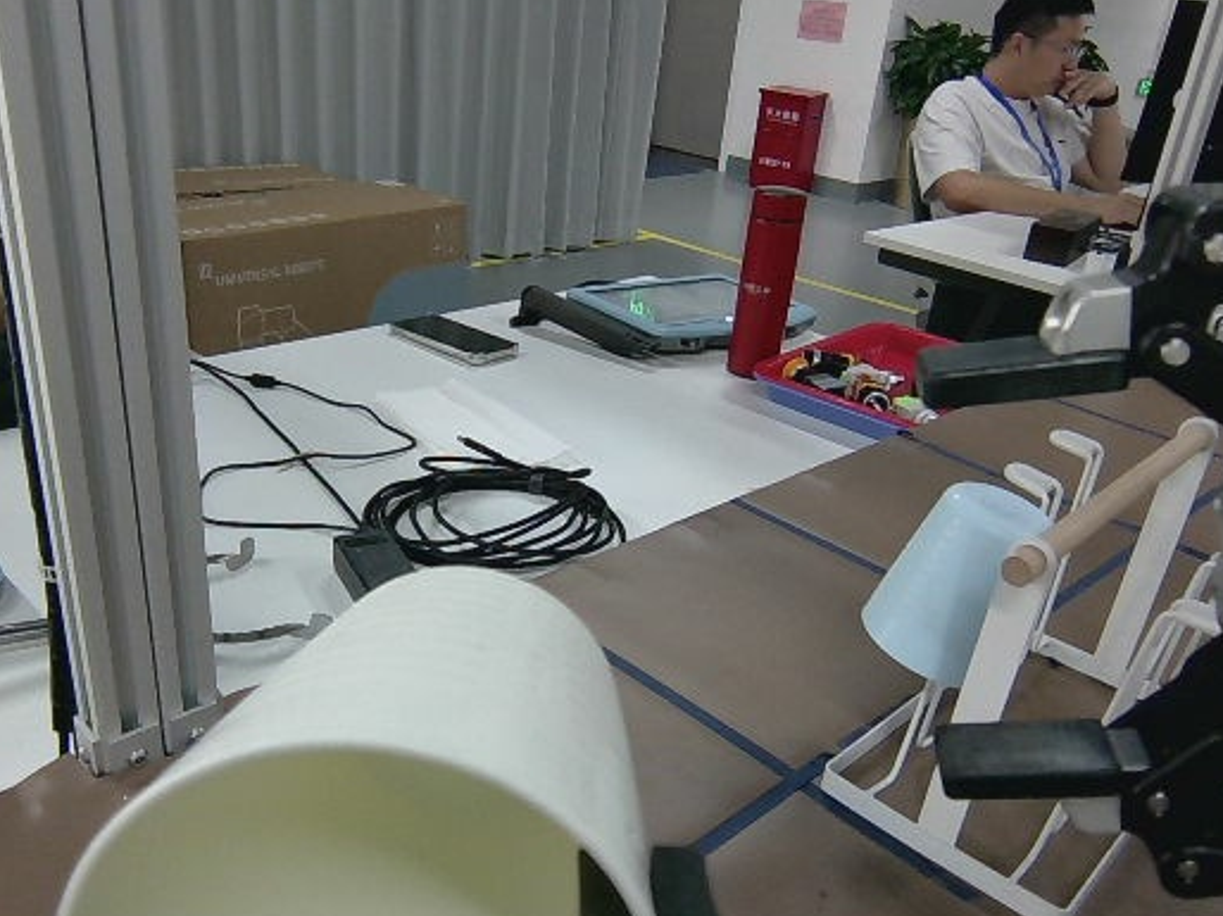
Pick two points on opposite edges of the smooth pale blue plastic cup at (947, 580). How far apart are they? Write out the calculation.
Physical size ≈ 9.7 cm
Edge pixels: (902, 663), (998, 488)
Size in pixels = √((998 - 902)² + (663 - 488)²) = 200 px
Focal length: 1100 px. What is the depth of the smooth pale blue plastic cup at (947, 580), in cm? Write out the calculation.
Distance = focal length · physical size / size in pixels = 1100 · 9.7 / 200 = 53.4 cm
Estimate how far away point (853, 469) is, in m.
0.956
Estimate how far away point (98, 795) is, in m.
0.527
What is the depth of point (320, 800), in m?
0.191
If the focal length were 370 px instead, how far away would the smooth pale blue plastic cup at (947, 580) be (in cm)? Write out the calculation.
Distance = focal length · physical size / size in pixels = 370 · 9.7 / 200 = 17.9 cm
